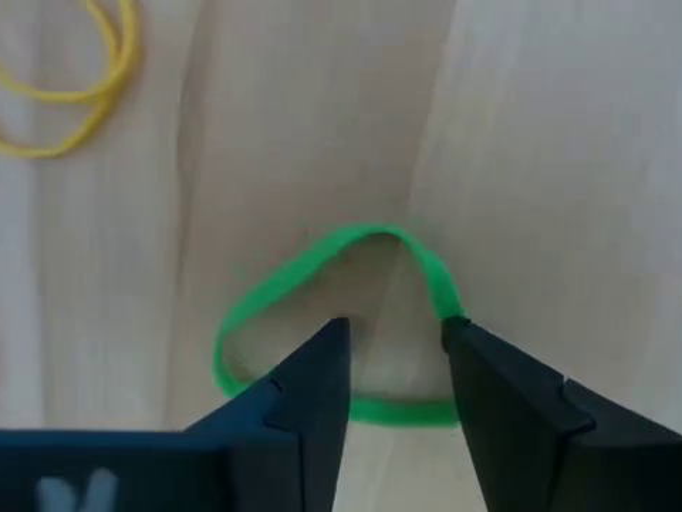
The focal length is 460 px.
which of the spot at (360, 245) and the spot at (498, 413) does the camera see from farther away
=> spot at (360, 245)
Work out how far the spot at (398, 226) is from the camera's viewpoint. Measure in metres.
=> 0.096
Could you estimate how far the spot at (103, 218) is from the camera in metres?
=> 0.105
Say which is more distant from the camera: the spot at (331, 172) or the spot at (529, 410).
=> spot at (331, 172)
